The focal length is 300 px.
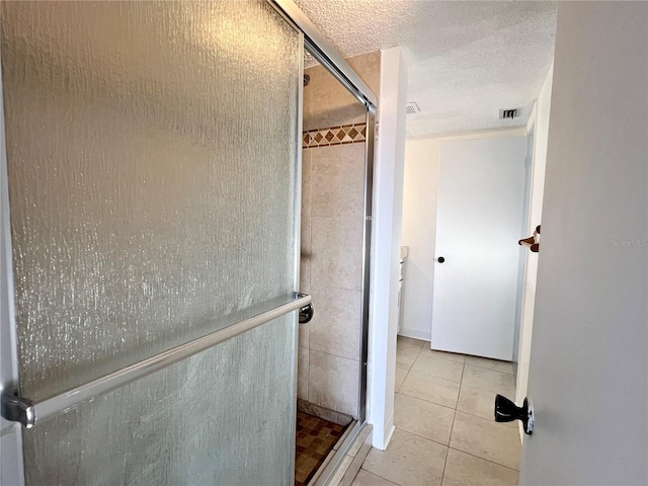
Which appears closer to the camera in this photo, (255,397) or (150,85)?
(150,85)

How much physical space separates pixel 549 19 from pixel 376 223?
1138 millimetres

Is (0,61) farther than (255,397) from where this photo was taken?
No

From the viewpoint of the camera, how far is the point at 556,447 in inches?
19.0

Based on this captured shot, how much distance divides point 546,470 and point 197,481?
0.74 m

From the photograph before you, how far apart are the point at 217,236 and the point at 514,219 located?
2658mm

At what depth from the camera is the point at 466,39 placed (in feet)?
4.67

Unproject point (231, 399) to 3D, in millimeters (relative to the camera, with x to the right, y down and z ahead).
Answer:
(-244, 411, 782)

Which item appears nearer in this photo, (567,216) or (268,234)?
(567,216)

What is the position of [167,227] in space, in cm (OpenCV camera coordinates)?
(-32, -3, 61)

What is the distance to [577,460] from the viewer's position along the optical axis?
387 millimetres

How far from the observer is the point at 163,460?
2.07 feet

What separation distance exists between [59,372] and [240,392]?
17.5 inches

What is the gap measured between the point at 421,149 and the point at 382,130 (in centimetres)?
176

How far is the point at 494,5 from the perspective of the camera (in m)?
1.20

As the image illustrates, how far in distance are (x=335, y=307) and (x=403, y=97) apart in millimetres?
1252

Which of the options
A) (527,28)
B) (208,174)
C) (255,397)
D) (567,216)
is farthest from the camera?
(527,28)

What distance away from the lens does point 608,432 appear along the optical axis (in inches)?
12.1

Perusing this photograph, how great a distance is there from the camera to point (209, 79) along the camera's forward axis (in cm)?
68

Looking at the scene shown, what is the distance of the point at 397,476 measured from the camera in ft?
4.80

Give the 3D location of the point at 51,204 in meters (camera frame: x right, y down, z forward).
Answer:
(-0.41, -0.06, 0.44)

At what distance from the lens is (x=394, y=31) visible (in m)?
1.38

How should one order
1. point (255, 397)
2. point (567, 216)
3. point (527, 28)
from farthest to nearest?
point (527, 28) → point (255, 397) → point (567, 216)
